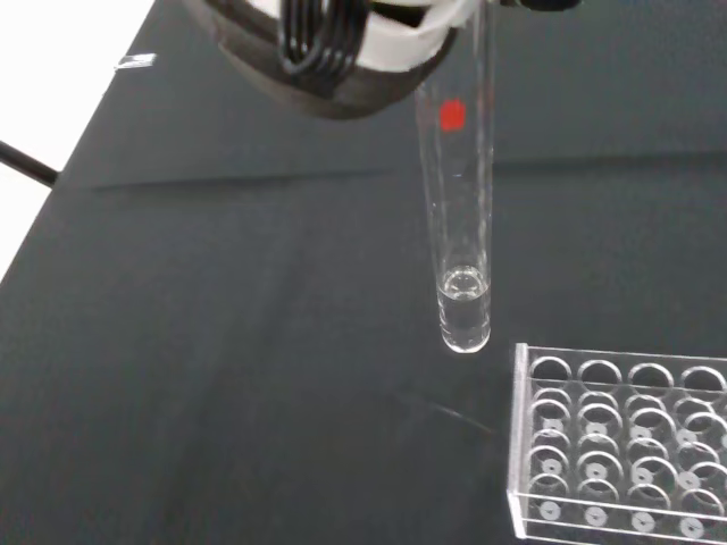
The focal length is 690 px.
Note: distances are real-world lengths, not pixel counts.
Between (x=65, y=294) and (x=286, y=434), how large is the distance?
247 millimetres

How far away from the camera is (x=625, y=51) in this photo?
1.945 ft

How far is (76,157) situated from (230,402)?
345mm

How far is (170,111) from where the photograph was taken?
0.692m

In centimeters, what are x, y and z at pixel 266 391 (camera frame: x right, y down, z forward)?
(-6.9, 8.1, 47.6)

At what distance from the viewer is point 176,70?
731 mm

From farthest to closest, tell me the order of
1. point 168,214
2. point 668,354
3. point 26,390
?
point 168,214 → point 26,390 → point 668,354

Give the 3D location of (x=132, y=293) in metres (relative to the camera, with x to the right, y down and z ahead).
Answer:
(-0.188, 0.016, 0.559)

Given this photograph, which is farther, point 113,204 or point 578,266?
point 113,204

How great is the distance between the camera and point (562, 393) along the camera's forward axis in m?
0.423

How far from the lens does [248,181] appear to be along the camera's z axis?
0.606 meters

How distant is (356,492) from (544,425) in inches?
4.72

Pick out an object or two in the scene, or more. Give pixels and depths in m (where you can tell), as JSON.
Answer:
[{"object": "test tube", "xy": [459, 206]}, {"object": "rack", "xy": [619, 454], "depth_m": 0.395}]

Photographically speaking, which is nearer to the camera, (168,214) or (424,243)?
(424,243)

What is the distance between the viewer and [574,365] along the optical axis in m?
0.433

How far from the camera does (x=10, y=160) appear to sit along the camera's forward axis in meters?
0.983

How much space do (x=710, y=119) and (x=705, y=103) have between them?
0.018m

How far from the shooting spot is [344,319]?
497mm
